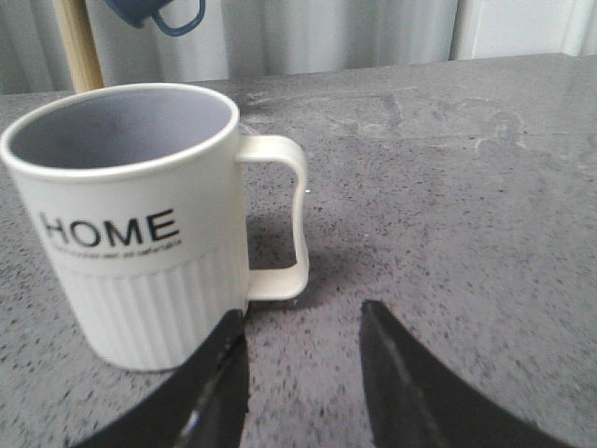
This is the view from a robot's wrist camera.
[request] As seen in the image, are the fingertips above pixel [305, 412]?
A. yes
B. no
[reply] A
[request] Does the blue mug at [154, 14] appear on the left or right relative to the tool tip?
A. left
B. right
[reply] A
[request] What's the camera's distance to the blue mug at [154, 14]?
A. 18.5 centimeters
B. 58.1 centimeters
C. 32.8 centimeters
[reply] C
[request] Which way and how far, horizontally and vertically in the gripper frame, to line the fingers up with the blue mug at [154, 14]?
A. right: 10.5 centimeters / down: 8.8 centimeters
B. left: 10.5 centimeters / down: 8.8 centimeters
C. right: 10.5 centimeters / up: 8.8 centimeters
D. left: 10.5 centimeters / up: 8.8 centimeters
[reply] D
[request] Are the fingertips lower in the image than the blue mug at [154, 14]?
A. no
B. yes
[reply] B
